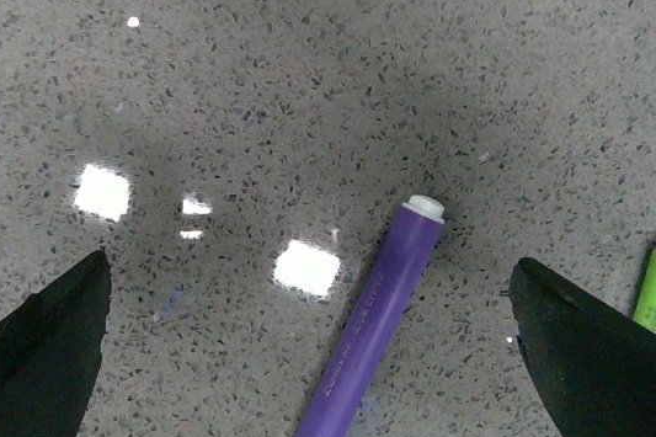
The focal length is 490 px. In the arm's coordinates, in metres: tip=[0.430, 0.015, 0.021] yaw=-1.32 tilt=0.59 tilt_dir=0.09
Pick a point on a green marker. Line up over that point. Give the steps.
Green marker: pixel (646, 303)
Where the gripper would land: (264, 236)
Gap right in the picture ≈ 0.136 m
Gap up in the picture ≈ -0.021 m
Picture right, in the arm's axes = (cos(yaw), sin(yaw)) = (cos(-1.32), sin(-1.32)) = (0.248, -0.969)
Picture up, in the arm's axes = (-sin(yaw), cos(yaw)) = (0.969, 0.248)
Move = gap right * picture right + gap up * picture up = 0.136 * (0.248, -0.969) + (-0.021) * (0.969, 0.248) = (0.013, -0.137) m
Goal = tip + move = (0.430, 0.015) + (0.013, -0.137) = (0.443, -0.122) m
Distance to move = sqrt(0.013^2 + (-0.137)^2) = 0.138 m
Already lined up (within 0.02 m)? 0.138 >= 0.02, so no
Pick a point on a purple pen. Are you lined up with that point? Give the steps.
Purple pen: pixel (416, 228)
Where the gripper would land: (264, 236)
Gap right in the picture ≈ 0.047 m
Gap up in the picture ≈ 0.005 m
Picture right, in the arm's axes = (cos(yaw), sin(yaw)) = (cos(-1.32), sin(-1.32)) = (0.248, -0.969)
Picture up, in the arm's axes = (-sin(yaw), cos(yaw)) = (0.969, 0.248)
Move = gap right * picture right + gap up * picture up = 0.047 * (0.248, -0.969) + 0.005 * (0.969, 0.248) = (0.017, -0.044) m
Goal = tip + move = (0.430, 0.015) + (0.017, -0.044) = (0.447, -0.029) m
Distance to move = sqrt(0.017^2 + (-0.044)^2) = 0.047 m
Lined up (within 0.02 m)? 0.047 >= 0.02, so no
